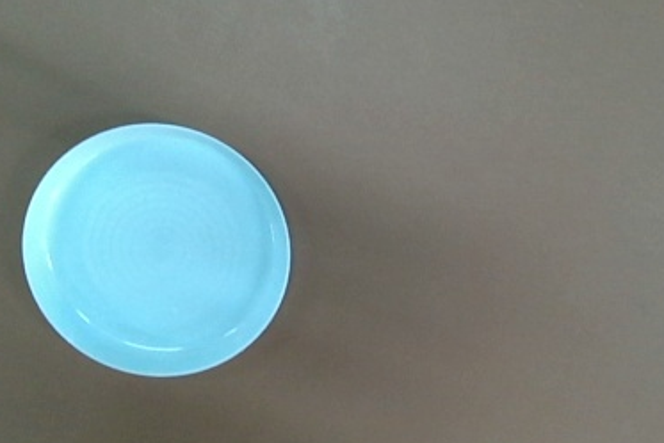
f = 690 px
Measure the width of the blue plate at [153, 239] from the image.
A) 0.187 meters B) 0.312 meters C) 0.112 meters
A
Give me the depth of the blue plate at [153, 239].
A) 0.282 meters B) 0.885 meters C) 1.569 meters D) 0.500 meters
D
